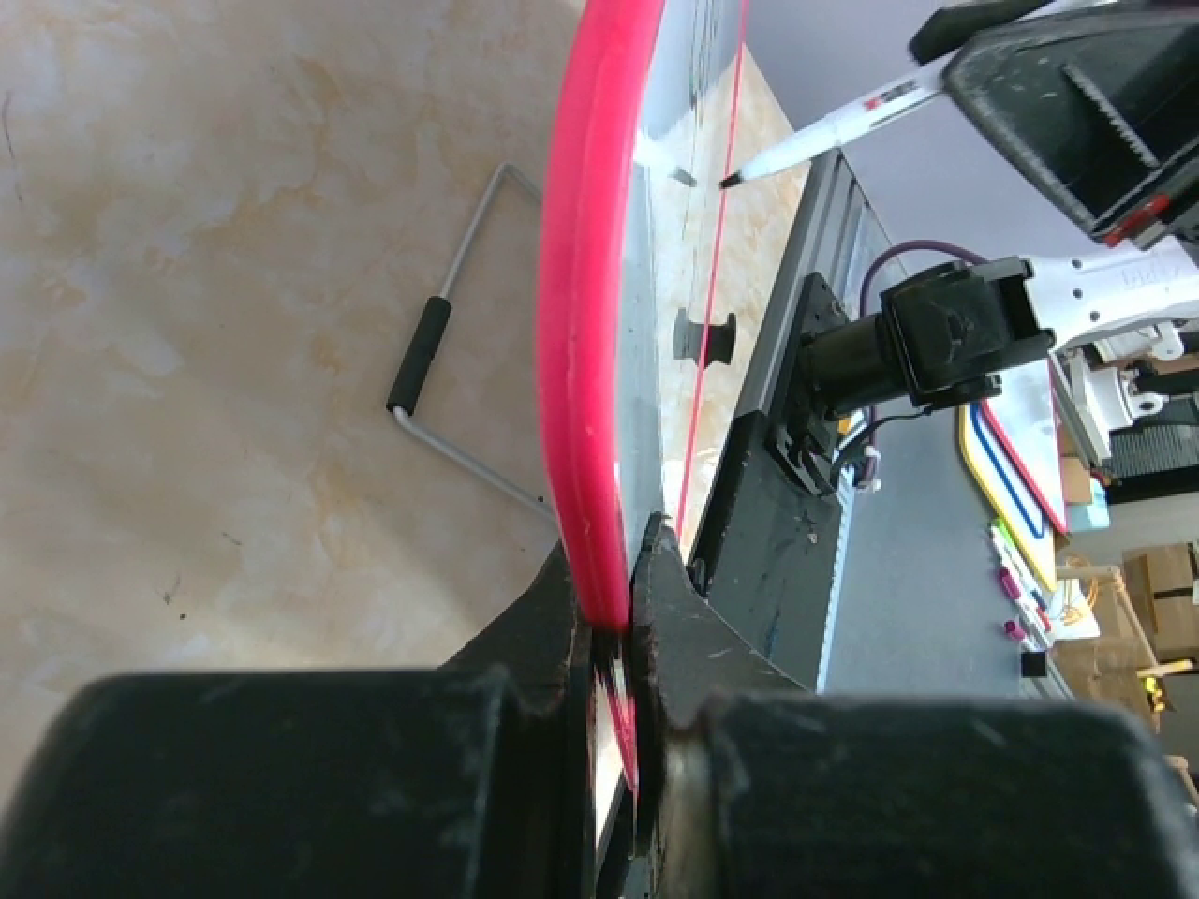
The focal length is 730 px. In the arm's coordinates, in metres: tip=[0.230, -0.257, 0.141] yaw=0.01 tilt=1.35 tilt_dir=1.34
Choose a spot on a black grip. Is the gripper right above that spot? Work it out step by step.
Black grip: at (431, 328)
Going straight down, the gripper lands at: (324, 615)
Gap right in the image: about 0.026 m
Gap up in the image: about 0.117 m
Image right, in the arm's axes = (cos(yaw), sin(yaw)) = (cos(0.01), sin(0.01)) = (1.000, 0.010)
Image up, in the arm's axes = (-sin(yaw), cos(yaw)) = (-0.010, 1.000)
Move = gap right * image right + gap up * image up = 0.026 * (1.000, 0.010) + 0.117 * (-0.010, 1.000) = (0.025, 0.117) m
New position = tip + move = (0.230, -0.257) + (0.025, 0.117) = (0.255, -0.140) m
Length of the move = sqrt(0.025^2 + 0.117^2) = 0.120 m
Lined up (within 0.02 m)? 0.120 >= 0.02, so no
